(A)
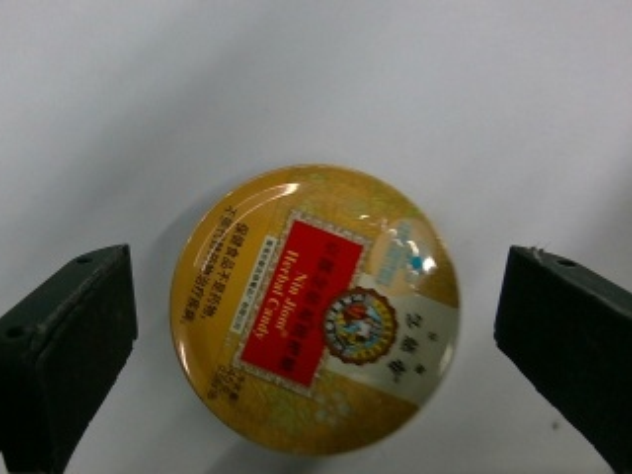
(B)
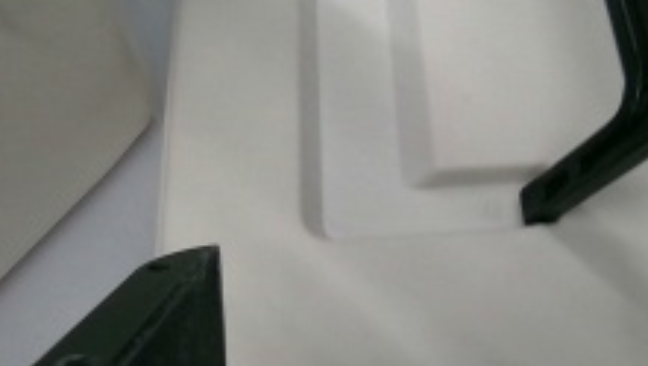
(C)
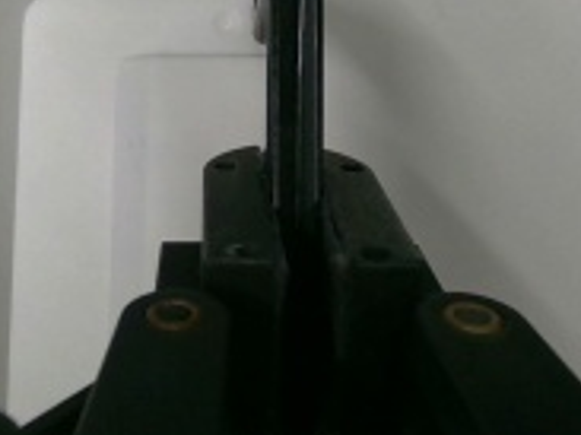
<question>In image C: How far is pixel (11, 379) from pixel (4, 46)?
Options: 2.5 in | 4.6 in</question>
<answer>2.5 in</answer>
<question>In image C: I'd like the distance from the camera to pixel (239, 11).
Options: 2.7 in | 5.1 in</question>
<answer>5.1 in</answer>
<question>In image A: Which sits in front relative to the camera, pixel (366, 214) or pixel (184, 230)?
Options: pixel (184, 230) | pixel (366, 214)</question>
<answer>pixel (366, 214)</answer>
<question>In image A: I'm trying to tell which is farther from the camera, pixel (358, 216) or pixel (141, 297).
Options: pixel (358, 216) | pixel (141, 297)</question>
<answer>pixel (141, 297)</answer>
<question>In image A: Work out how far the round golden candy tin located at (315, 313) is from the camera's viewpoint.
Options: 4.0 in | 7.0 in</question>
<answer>4.0 in</answer>
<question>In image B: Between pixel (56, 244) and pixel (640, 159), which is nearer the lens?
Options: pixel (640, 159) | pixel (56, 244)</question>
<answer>pixel (640, 159)</answer>
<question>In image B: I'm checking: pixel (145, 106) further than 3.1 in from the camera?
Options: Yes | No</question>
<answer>Yes</answer>
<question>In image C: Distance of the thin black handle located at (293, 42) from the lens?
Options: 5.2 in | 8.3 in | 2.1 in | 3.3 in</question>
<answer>3.3 in</answer>
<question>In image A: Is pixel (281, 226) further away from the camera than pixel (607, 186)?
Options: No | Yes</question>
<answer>No</answer>
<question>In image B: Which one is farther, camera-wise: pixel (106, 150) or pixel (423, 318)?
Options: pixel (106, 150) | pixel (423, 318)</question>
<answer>pixel (106, 150)</answer>
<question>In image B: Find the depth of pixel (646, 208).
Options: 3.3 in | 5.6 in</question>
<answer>5.6 in</answer>
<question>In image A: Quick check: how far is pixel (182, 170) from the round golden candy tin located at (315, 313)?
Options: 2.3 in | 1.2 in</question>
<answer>2.3 in</answer>
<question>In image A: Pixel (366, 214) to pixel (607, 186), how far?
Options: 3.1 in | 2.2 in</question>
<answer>3.1 in</answer>
